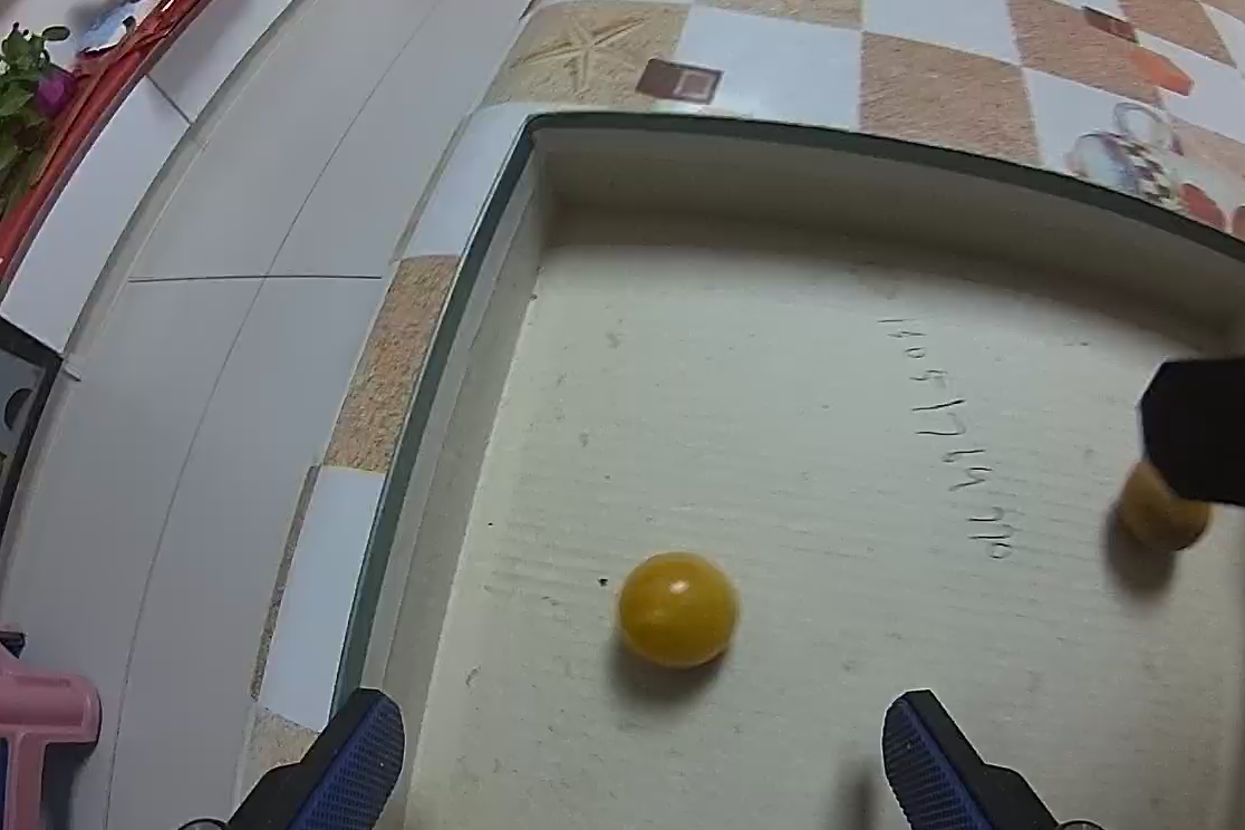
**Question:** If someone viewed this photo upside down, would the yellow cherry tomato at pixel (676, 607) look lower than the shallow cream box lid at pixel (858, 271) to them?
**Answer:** No

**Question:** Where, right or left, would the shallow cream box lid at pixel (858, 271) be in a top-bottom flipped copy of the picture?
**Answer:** Right

